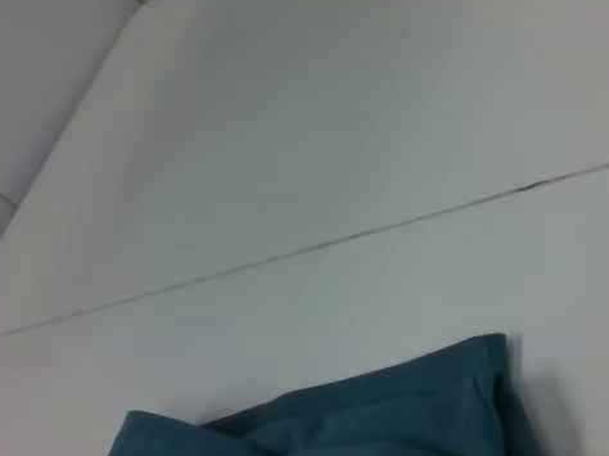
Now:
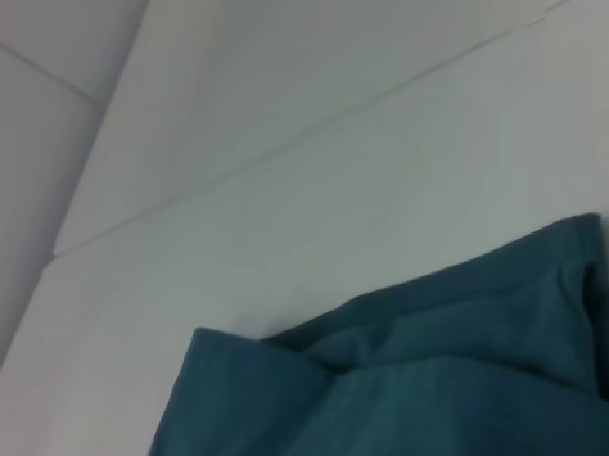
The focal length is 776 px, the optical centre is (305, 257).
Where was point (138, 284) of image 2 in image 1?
[22, 396]
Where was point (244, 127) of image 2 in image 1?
[145, 261]
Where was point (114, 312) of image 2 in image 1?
out of view
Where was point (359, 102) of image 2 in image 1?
[247, 262]
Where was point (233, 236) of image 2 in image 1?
[119, 367]
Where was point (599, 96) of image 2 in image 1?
[431, 309]
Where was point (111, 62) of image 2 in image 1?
[29, 163]
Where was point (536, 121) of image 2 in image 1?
[383, 318]
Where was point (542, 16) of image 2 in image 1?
[399, 226]
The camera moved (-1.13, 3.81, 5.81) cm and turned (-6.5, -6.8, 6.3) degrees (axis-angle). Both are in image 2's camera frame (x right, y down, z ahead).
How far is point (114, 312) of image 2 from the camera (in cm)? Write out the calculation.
Same point in image 1: out of view, so can't triangulate
Depth by eye ≈ 62.7 cm
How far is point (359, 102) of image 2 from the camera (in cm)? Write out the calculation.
Same point in image 1: (247, 262)
Lens distortion: small
Corrected for the turn = (247, 262) rotated by (6.5, 6.8, -6.3) degrees = (335, 175)
Parallax in y = 175 - 102 = 73 px
Pixels from centre = 175 - 257 = -82 px
Depth = (focal length · move down - pixels from centre · move ahead) / parallax = (776 · 3.81 - (-82) · 5.81) / 73 = (2956.56 - (-476.42)) / 73 = 3432.98 / 73 = 47.0 cm
